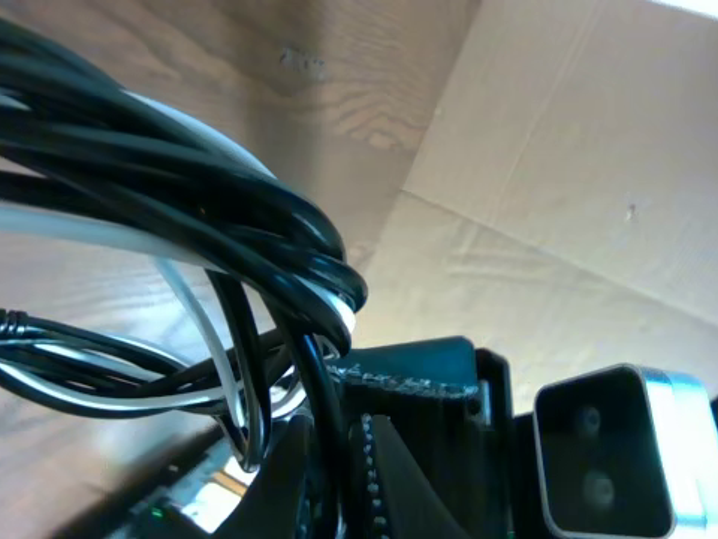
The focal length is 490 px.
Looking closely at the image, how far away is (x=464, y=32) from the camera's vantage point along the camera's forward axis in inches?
32.14

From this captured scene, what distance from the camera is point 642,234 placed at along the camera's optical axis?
2.613 ft

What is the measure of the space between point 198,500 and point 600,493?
50.1 centimetres

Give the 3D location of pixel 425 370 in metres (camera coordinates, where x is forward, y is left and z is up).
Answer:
(0.166, -0.022, -0.034)

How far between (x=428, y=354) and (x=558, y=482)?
55 millimetres

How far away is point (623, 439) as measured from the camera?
0.421 feet

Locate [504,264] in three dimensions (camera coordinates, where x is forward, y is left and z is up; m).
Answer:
(0.871, -0.258, 0.009)

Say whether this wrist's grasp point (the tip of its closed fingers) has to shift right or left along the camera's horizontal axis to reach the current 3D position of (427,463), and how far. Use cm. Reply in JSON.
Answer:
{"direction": "right", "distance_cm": 2.6}

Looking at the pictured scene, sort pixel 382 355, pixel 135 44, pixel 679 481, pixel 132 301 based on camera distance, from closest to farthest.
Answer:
pixel 679 481, pixel 382 355, pixel 135 44, pixel 132 301

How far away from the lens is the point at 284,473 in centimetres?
6.9

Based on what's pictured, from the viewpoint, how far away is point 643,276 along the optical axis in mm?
805

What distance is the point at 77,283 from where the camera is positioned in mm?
290

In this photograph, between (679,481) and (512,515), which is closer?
(679,481)

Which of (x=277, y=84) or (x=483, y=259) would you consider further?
(x=483, y=259)

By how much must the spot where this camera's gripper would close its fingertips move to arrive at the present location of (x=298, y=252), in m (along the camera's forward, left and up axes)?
(0.002, 0.008, 0.037)

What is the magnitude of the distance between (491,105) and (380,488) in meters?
0.865

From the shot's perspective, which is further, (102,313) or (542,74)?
(542,74)

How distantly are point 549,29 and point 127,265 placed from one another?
2.512ft

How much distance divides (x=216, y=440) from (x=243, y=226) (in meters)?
0.566

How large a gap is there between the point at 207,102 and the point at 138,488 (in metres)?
0.386

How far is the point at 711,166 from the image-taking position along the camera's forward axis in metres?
0.749

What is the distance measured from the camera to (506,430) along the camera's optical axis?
177 millimetres

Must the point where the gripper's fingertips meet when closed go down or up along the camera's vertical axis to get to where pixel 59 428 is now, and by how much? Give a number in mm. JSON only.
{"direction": "down", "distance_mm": 79}

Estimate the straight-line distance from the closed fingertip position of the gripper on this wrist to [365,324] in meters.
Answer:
0.882

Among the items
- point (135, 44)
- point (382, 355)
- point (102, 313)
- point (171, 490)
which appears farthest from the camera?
point (171, 490)

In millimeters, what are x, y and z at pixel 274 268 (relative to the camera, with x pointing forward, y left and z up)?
(92, 16, 0)

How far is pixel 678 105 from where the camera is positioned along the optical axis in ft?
2.459
